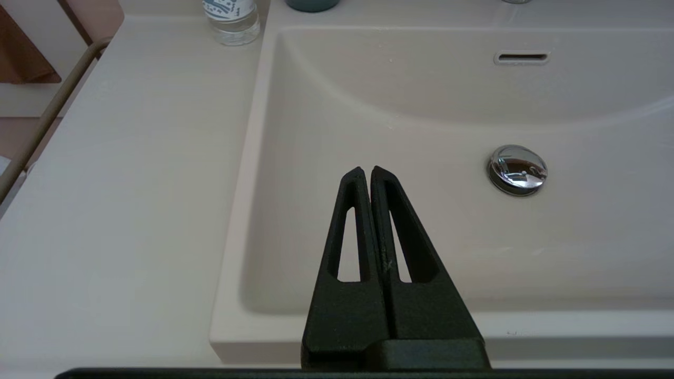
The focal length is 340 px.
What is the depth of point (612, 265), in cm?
37.6
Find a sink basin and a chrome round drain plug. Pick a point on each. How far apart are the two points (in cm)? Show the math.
Sink basin: at (394, 91), depth ~ 45.2 cm
Chrome round drain plug: at (516, 166), depth ~ 43.5 cm
Gap in the image plane ~ 18.4 cm
Depth gap = 45.2 - 43.5 = 1.7 cm
Straight-line distance = sqrt(gap in the image plane**2 + depth gap**2) = sqrt(18.4**2 + 1.7**2) = 18.5 cm
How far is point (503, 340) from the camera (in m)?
0.212
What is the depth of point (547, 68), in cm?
43.5
